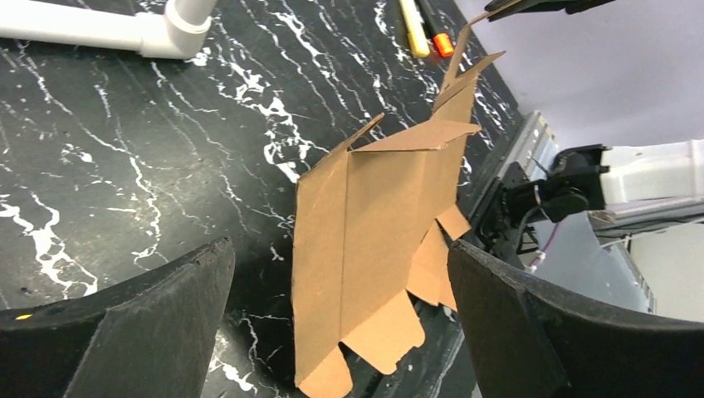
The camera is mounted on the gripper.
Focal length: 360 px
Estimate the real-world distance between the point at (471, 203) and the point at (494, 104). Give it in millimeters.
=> 233
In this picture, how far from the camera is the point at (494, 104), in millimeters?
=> 651
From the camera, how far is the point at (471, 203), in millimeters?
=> 530
